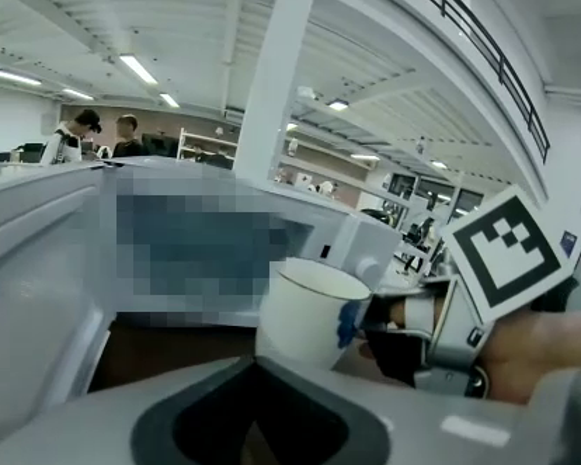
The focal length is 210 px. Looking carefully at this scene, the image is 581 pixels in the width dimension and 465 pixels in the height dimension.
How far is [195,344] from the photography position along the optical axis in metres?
0.274

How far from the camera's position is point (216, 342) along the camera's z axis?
0.970ft

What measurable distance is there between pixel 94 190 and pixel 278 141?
1231mm

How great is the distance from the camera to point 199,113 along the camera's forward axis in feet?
14.944

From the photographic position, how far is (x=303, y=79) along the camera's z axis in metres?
2.925

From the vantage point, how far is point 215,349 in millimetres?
281

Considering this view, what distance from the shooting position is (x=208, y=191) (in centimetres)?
24.3

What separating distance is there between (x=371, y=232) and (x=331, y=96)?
3814 mm

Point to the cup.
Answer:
(308, 313)

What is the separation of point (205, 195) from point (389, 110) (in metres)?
3.873

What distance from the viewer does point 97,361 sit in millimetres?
170

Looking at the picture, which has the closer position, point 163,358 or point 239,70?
point 163,358

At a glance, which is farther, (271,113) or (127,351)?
(271,113)

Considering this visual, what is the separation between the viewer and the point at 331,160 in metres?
5.023

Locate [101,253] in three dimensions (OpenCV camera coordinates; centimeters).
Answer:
(-23.3, 2.1, 20.1)

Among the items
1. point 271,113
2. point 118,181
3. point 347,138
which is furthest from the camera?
point 347,138

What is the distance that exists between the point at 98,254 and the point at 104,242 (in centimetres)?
1.8

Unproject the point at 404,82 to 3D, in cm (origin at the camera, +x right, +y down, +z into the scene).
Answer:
(130.2, -166.7, 206.1)
